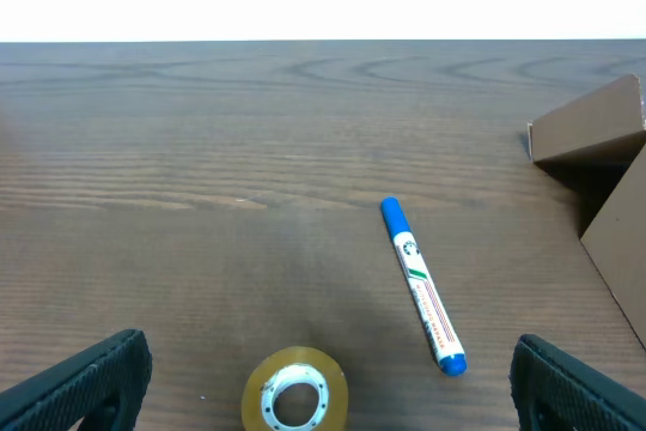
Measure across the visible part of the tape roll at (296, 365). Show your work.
Real span ≈ 5.4 cm
Edges: (245, 388), (346, 388)
Span in the image = 346 - 245 = 101 px
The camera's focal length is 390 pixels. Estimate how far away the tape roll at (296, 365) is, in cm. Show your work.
Distance = focal length * real span / span in the image = 390 * 5.4 / 101 = 20.9 cm
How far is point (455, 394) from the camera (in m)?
0.22
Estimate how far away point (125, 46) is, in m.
0.55
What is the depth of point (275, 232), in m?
0.31
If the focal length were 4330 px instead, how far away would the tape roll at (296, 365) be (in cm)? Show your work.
Distance = focal length * real span / span in the image = 4330 * 5.4 / 101 = 231.5 cm
